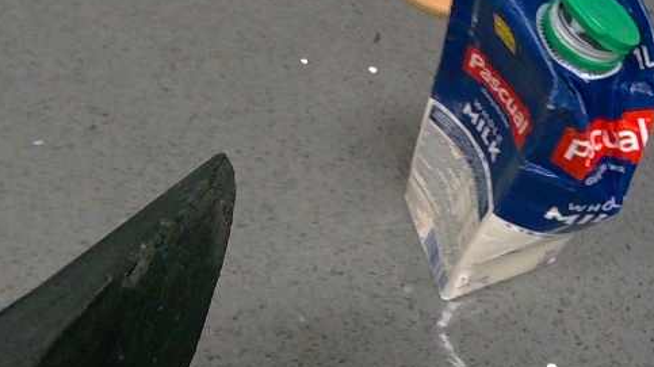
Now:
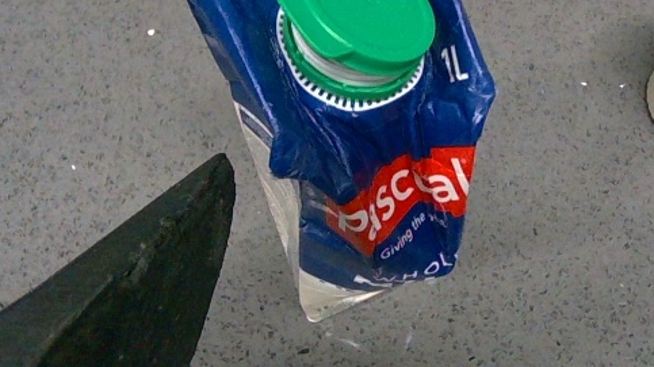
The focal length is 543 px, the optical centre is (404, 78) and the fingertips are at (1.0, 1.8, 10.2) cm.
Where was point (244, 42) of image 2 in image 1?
[532, 27]
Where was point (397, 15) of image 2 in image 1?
[620, 20]
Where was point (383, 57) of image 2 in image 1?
[620, 41]
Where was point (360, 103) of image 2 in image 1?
[590, 74]
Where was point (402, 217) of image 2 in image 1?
[596, 161]
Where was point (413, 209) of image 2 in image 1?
[601, 159]
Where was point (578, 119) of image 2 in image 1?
out of view
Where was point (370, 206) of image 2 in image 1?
[589, 142]
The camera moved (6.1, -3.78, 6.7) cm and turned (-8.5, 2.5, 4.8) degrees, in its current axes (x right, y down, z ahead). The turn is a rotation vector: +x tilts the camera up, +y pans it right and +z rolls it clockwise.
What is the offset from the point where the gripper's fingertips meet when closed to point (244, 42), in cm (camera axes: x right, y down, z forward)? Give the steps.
Same point in image 1: (532, 27)
Lens distortion: small
With the camera's turn undone = (532, 27) rotated by (8.5, -2.5, -4.8) degrees = (502, -65)
Disparity in x = 502 - 244 = 258 px
Pixels from centre = 502 - 404 = 98 px
Depth = (focal length * move right - pixels from centre * move ahead) / disparity = (543 * 6.1 - 98 * 6.7) / 258 = (3312.3 - 656.6) / 258 = 2655.7 / 258 = 10.3 cm
Right of the camera = (x - centre x) * depth / focal length = (244 - 404) * 10.3 / 543 = -3.0 cm
Down from the camera = (y - centre y) * depth / focal length = (42 - 78) * 10.3 / 543 = -0.7 cm
From the fingertips = (right, down, depth) - fingertips = (-3.0, -0.7, 10.3) - (1.0, 1.8, 10.2) = (-4.0, -2.5, 0.1) cm
Would the fingertips close on that exact spot? no
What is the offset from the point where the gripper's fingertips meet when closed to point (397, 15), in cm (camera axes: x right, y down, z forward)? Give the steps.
Same point in image 1: (620, 20)
Lens distortion: small
With the camera's turn undone = (620, 20) rotated by (8.5, -2.5, -4.8) degrees = (590, -79)
Disparity in x = 590 - 397 = 193 px
Pixels from centre = 590 - 404 = 186 px
Depth = (focal length * move right - pixels from centre * move ahead) / disparity = (543 * 6.1 - 186 * 6.7) / 193 = (3312.3 - 1246.2) / 193 = 2066.1 / 193 = 10.7 cm
Right of the camera = (x - centre x) * depth / focal length = (397 - 404) * 10.7 / 543 = -0.1 cm
Down from the camera = (y - centre y) * depth / focal length = (15 - 78) * 10.7 / 543 = -1.2 cm
From the fingertips = (right, down, depth) - fingertips = (-0.1, -1.2, 10.7) - (1.0, 1.8, 10.2) = (-1.1, -3.0, 0.5) cm
Would the fingertips close on that exact spot? no
